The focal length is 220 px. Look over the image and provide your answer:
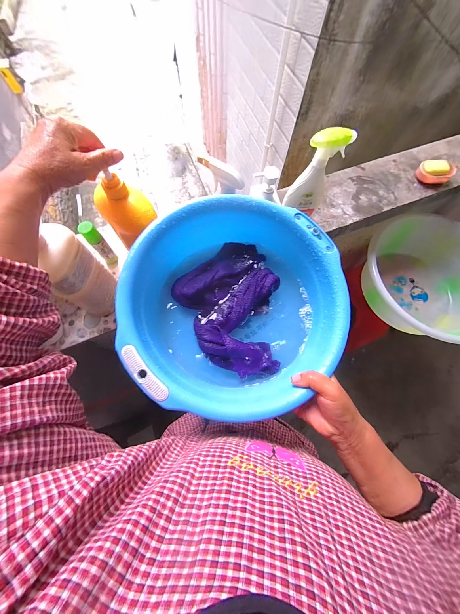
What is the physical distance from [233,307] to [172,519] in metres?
0.279

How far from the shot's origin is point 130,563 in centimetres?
14.7

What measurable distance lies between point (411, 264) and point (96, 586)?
4.111ft

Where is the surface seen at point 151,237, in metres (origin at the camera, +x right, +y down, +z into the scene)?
(-0.115, -0.102, 0.327)

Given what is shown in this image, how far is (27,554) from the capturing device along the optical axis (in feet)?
0.415

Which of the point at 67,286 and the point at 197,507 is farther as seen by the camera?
the point at 67,286

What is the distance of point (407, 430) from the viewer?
3.795 ft

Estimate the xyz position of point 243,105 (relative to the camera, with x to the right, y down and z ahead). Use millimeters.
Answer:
(126, -1912, 2129)

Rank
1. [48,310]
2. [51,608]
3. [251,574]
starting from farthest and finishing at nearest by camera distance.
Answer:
[48,310] > [251,574] > [51,608]

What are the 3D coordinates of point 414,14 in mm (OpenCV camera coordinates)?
(936, -1484, 1134)

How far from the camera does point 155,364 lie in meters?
0.297

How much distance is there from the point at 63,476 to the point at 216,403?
16.4 cm

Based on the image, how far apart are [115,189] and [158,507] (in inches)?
15.77

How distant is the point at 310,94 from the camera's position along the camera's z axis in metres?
1.443

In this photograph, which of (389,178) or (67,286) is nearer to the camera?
(67,286)

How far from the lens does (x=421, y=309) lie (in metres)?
0.941

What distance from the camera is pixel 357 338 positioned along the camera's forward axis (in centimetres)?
133.5

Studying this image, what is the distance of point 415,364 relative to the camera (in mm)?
1357

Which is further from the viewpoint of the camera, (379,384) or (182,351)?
(379,384)

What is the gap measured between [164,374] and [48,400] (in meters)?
0.120

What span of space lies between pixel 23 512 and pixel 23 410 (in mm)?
73

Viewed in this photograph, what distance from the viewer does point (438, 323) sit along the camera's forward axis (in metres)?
0.887

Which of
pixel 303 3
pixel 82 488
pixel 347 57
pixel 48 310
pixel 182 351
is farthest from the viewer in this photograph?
pixel 347 57
